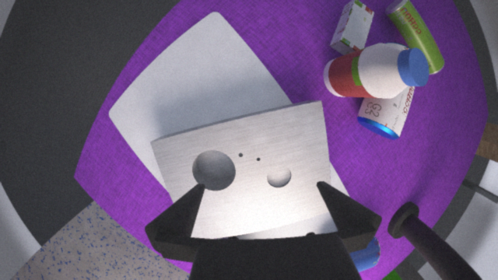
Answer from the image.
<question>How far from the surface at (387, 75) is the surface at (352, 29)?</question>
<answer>Approx. 106 millimetres.</answer>
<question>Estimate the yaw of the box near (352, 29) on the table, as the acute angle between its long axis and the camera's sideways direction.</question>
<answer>Approx. 66°.</answer>
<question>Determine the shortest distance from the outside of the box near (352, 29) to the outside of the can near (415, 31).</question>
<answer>Approx. 47 millimetres.</answer>
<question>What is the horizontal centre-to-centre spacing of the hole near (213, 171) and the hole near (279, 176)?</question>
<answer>Approx. 76 millimetres.</answer>
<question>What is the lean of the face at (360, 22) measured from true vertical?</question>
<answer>Approx. 90°.</answer>
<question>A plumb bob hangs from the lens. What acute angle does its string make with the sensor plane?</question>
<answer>Approx. 77°.</answer>
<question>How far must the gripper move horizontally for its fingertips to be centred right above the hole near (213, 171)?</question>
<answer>Approx. 50 millimetres.</answer>
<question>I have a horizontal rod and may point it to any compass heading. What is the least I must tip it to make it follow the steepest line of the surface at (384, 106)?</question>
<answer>Approx. 44°.</answer>
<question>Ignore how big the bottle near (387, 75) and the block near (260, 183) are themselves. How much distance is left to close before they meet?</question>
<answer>Approx. 29 millimetres.</answer>
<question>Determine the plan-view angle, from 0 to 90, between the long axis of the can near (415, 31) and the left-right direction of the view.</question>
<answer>Approx. 41°.</answer>
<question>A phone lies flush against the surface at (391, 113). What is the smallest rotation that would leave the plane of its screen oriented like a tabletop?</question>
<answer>Approx. 23°.</answer>
